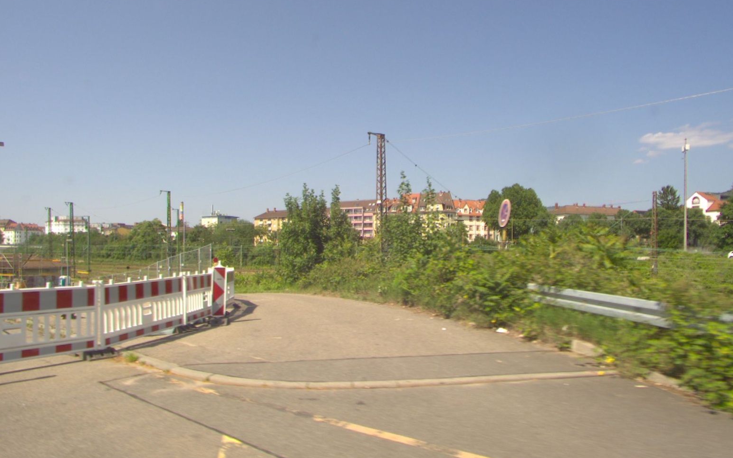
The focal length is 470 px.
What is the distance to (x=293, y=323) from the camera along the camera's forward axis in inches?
384

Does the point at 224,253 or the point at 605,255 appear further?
the point at 224,253

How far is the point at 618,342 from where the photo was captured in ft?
20.4

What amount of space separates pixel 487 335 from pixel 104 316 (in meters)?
8.73

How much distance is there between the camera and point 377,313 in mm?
11312

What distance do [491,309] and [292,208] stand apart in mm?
17830

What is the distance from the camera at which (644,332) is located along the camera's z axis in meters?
6.00

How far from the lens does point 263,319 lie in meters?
10.3

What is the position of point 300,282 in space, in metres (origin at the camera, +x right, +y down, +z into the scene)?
(-3.12, 2.44, 21.91)

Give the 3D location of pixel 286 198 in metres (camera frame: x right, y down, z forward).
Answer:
(-4.28, -1.58, 24.97)

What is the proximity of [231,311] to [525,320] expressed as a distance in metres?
7.36

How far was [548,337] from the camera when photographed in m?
7.34

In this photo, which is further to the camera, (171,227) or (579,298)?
(171,227)

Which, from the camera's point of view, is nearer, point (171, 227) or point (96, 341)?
point (96, 341)

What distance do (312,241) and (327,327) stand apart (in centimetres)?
1448

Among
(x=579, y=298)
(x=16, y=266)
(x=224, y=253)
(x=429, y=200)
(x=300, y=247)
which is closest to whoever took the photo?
(x=579, y=298)

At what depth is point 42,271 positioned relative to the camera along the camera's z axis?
229 ft

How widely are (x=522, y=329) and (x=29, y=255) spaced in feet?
252

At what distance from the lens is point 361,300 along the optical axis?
14.6 meters

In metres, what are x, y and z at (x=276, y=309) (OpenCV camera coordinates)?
(-2.43, 2.10, 12.52)

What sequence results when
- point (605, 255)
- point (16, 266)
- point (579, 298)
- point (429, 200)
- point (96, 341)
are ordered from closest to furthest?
point (96, 341) < point (579, 298) < point (605, 255) < point (429, 200) < point (16, 266)

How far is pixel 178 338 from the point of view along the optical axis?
26.5 ft

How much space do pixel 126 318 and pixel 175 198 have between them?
65.4m
